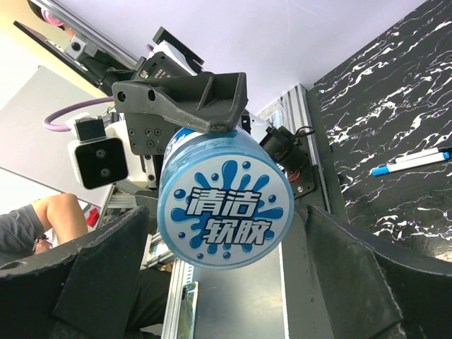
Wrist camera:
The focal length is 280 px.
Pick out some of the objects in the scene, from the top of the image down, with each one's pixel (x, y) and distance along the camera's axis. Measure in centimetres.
blue and white marker: [442, 156], 45.3 cm
smartphone: [187, 313], 75.9 cm

